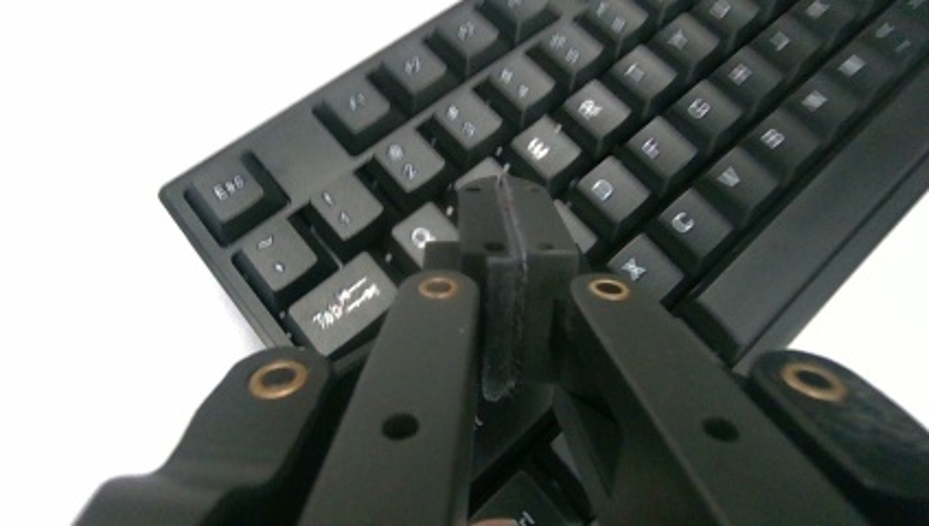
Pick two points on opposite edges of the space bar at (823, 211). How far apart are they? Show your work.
Actual span ~ 1.5 cm
Edges: (803, 191), (848, 236)
Span in pixels = sqrt((848 - 803)**2 + (236 - 191)**2) = 64 px
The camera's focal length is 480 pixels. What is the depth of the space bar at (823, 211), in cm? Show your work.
Depth = focal length * actual span / span in pixels = 480 * 1.5 / 64 = 11.2 cm
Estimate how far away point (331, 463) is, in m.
0.05
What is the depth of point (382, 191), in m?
0.12
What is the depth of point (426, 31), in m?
0.13
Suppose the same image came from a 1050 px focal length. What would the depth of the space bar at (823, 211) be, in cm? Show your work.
Depth = focal length * actual span / span in pixels = 1050 * 1.5 / 64 = 24.6 cm
